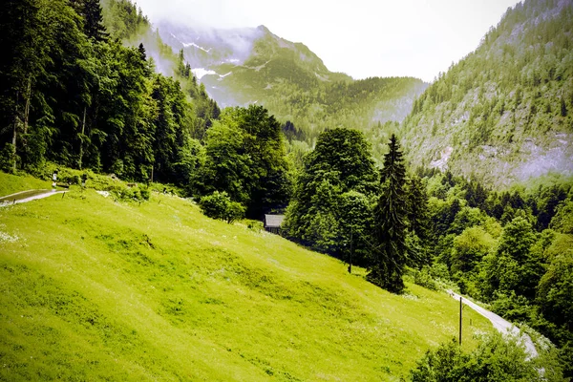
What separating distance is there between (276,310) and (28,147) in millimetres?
38070

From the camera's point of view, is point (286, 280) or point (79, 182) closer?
point (286, 280)

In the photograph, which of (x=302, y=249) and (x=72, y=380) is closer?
(x=72, y=380)

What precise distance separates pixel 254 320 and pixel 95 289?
13.1 meters

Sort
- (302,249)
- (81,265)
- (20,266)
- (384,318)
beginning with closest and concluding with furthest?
(20,266) → (81,265) → (384,318) → (302,249)

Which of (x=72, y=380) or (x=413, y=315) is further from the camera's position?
(x=413, y=315)

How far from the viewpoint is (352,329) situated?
104 feet

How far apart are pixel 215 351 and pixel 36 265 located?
1216cm

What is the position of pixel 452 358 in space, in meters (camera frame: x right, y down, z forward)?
(9.67, 9.79, 19.00)

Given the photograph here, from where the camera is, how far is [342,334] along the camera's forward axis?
30.6 metres

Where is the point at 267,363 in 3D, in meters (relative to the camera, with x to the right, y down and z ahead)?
(-1.34, 12.42, 23.45)

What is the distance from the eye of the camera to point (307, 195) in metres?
67.6

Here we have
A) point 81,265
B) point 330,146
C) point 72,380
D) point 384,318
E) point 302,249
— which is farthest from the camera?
point 330,146

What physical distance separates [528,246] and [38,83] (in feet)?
299

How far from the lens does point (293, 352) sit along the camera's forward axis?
85.0 ft

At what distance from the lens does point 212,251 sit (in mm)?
35438

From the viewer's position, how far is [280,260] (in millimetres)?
45531

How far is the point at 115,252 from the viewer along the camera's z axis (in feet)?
90.4

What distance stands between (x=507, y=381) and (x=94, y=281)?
2399cm

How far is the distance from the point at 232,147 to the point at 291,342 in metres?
51.7

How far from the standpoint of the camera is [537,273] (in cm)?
6331

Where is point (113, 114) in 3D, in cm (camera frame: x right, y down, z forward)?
(-3321, -1473, 6234)

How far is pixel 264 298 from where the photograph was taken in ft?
106
